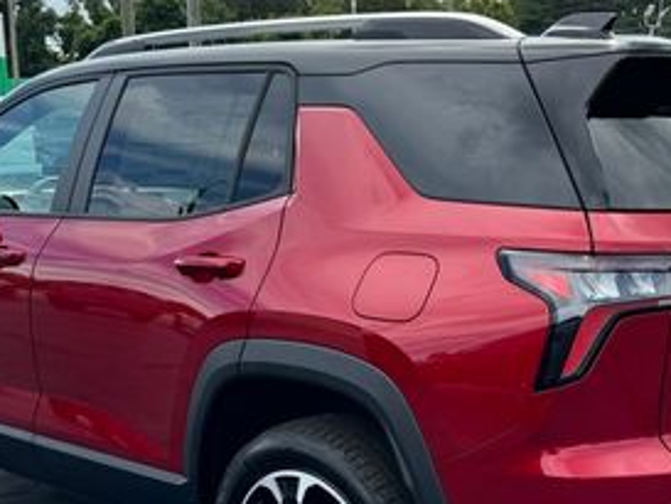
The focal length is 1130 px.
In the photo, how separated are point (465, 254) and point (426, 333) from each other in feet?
0.68

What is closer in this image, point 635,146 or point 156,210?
point 635,146

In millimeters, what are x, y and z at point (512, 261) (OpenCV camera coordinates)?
(408, 24, 2603)

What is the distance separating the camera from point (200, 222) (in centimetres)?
337

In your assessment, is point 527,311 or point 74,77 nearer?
point 527,311

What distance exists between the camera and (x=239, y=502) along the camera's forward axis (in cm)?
322

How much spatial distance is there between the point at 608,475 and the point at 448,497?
0.40 metres

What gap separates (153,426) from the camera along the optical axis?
3477mm

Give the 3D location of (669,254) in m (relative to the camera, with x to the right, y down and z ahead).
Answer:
(0.75, 0.01, 2.52)

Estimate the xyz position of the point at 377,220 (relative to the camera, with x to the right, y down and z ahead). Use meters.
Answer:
(0.11, -0.08, 2.90)

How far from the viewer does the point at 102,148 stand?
387 cm

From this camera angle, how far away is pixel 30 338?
12.9ft

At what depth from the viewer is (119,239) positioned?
359cm

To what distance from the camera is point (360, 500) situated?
2862mm

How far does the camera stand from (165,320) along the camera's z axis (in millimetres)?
3365

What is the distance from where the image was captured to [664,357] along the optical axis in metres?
2.52

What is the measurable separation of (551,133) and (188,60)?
56.8 inches

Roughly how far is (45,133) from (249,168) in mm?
1206

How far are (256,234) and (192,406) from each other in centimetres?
55

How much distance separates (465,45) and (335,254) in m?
0.64

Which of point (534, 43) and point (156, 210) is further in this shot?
point (156, 210)
